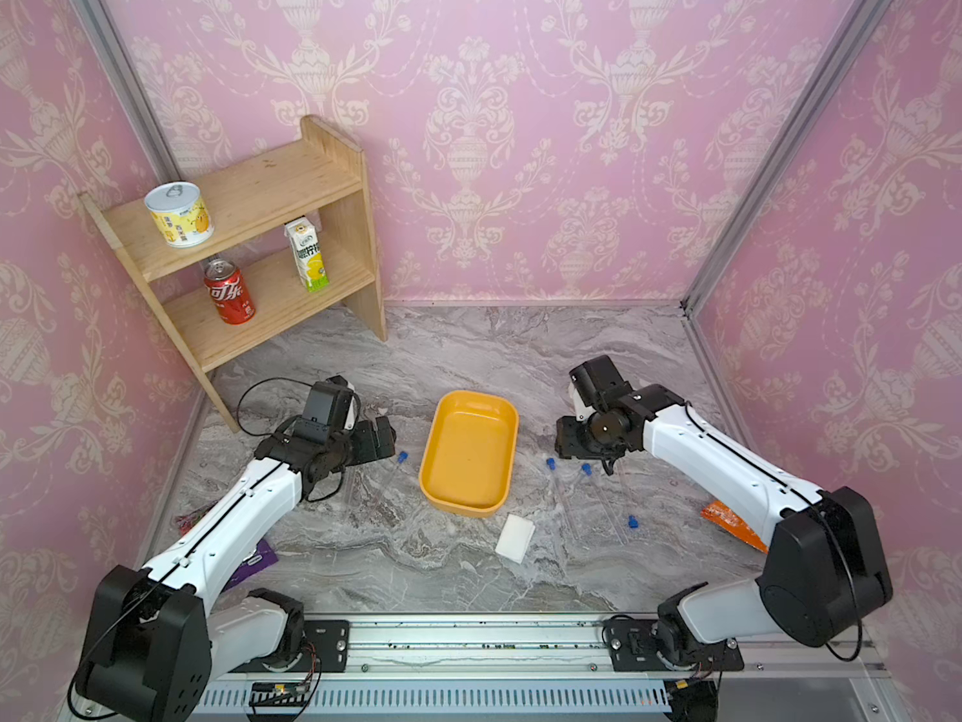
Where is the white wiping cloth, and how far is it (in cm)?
(517, 534), 86.3 cm
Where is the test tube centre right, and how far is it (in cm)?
(550, 463), 94.8 cm
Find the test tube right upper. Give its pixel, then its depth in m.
(586, 467), 0.947 m
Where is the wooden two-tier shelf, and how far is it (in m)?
(225, 257), 1.156 m
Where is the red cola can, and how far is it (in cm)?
(224, 279), 82.1 cm
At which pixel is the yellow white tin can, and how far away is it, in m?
(179, 210), 0.675 m
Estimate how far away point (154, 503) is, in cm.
94.5
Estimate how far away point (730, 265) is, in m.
1.12
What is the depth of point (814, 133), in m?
0.88
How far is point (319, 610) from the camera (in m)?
0.80
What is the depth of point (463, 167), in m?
0.98
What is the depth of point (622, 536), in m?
0.86
